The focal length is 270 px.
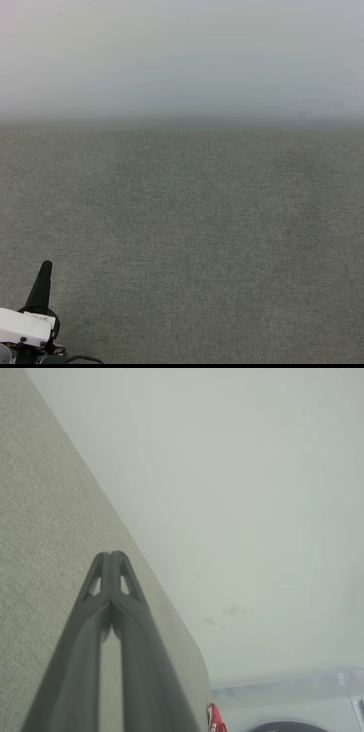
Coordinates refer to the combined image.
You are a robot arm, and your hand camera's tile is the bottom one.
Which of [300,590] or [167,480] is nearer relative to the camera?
[167,480]

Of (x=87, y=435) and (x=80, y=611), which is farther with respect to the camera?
(x=87, y=435)

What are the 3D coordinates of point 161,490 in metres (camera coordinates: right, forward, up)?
(-0.052, 0.669, 0.151)

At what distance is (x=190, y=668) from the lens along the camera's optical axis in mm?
570

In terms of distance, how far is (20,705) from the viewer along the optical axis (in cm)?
16.7

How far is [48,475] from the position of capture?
0.279m

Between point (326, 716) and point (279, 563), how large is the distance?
73.0cm

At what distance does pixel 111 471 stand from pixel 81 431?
0.113 m

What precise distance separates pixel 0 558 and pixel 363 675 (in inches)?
56.60

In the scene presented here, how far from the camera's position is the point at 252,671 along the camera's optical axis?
1215 mm

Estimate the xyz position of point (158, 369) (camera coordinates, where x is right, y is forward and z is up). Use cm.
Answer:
(-4.4, 51.1, 35.5)

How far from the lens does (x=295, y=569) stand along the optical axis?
2.887 ft

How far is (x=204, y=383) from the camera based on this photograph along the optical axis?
21.18 inches

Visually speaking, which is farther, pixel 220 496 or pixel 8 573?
pixel 220 496

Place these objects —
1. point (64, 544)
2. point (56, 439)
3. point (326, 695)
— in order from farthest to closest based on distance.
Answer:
1. point (326, 695)
2. point (56, 439)
3. point (64, 544)

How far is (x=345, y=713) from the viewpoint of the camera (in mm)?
1101

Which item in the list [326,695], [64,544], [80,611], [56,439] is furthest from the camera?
[326,695]

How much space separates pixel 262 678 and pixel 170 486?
1000 mm

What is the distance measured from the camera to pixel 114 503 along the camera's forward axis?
672 millimetres

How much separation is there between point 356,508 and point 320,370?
0.360 m

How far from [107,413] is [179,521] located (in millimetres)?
323

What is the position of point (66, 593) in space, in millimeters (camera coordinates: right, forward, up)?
(-112, 245, -43)

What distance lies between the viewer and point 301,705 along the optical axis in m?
1.202
